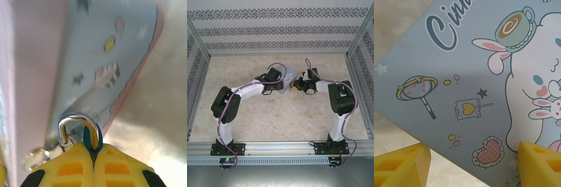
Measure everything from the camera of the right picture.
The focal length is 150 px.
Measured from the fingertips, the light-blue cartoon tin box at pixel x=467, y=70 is 50 mm away.
